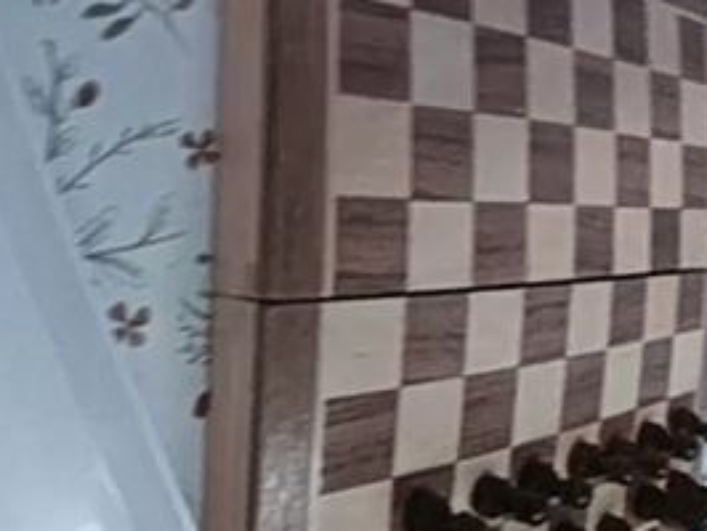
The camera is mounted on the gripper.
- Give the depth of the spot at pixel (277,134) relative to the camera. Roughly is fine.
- 24 centimeters
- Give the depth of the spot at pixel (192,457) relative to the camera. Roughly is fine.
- 26 centimeters
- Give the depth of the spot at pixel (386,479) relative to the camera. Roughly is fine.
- 28 centimeters
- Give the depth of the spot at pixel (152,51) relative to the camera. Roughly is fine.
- 24 centimeters
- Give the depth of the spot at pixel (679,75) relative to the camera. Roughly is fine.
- 40 centimeters
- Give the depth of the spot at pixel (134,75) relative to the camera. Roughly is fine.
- 24 centimeters
